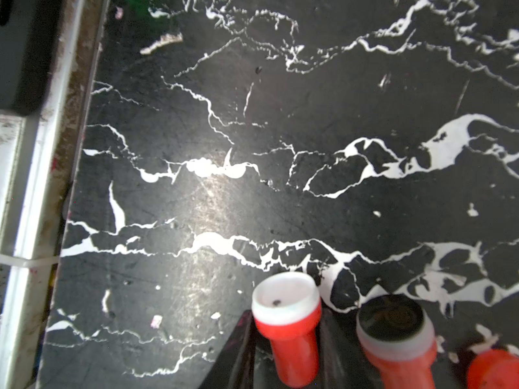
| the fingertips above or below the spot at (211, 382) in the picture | above |
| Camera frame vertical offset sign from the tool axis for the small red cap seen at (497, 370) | down |
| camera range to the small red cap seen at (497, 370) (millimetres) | 88 |
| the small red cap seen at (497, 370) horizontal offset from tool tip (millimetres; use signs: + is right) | 85 |
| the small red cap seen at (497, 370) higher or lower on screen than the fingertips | lower |
